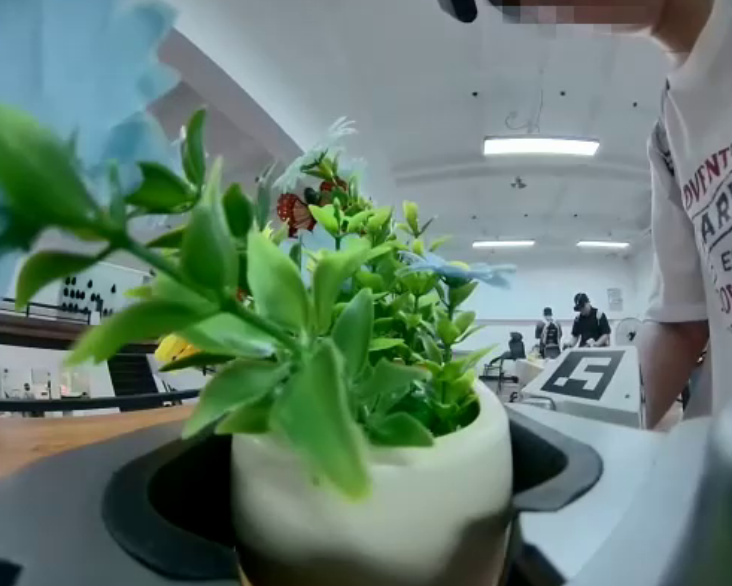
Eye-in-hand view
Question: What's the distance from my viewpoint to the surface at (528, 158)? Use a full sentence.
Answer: As far as I can tell, the surface at (528, 158) is 8.0 ft from the camera.

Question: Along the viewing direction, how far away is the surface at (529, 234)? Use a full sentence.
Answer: The camera depth at the surface at (529, 234) is 13.6 ft.

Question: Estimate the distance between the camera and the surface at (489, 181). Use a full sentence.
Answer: Relative to the camera, the surface at (489, 181) sits at a depth of 10.0 ft.

